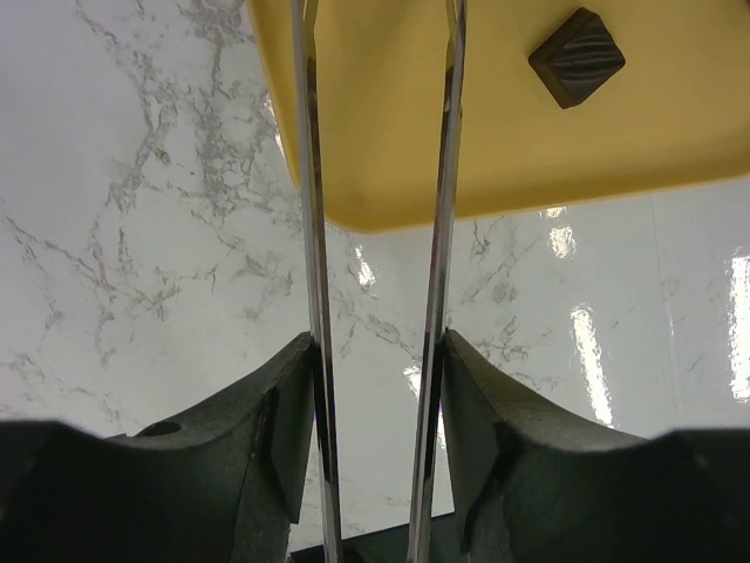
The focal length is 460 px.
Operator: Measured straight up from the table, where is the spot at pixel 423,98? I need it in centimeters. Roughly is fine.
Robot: 0 cm
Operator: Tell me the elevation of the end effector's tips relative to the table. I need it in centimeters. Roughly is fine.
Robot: 9 cm
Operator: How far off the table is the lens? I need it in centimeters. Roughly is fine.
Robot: 21 cm
